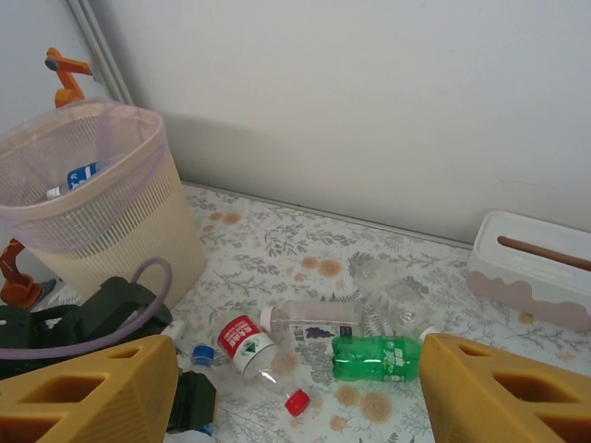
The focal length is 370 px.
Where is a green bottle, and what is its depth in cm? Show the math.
Position in the image: (380, 359)
Opposite edges: (376, 336), (376, 380)
Apparent size = 380 − 336 = 44 px
Real size ≈ 5.6 cm
Depth = focal length × real size / apparent size = 370 × 5.6 / 44 = 47.1 cm
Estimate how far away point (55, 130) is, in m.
0.606
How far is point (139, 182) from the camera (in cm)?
49.9
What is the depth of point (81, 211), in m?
0.445
